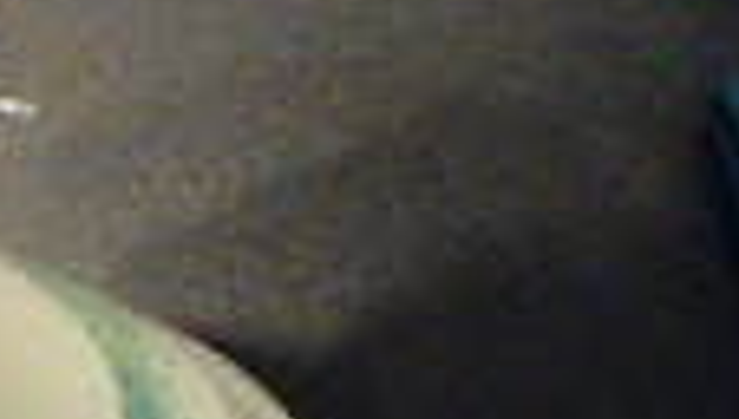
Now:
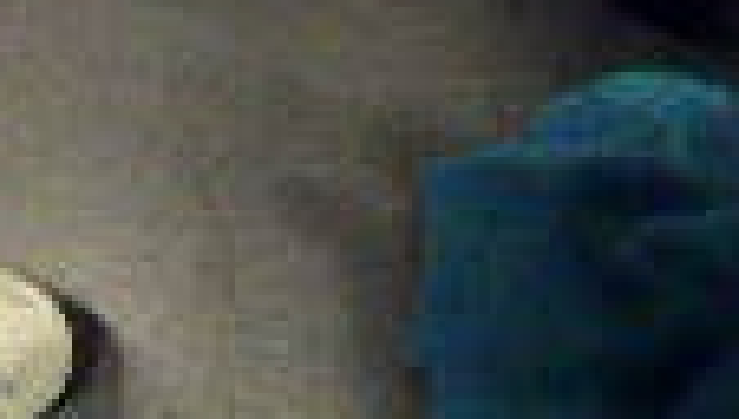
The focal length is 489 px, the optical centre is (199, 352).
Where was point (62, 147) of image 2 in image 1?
[154, 129]
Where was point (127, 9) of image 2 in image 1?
out of view
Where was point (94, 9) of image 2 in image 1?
out of view
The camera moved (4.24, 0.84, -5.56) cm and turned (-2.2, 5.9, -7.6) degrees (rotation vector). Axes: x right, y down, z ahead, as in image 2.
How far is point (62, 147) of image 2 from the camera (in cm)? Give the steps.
Match in image 1: (154, 129)
Lens distortion: too large to triangulate
Depth ≈ 21.4 cm
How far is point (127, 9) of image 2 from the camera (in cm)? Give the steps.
Match in image 1: out of view, so can't triangulate
Depth ≈ 23.8 cm
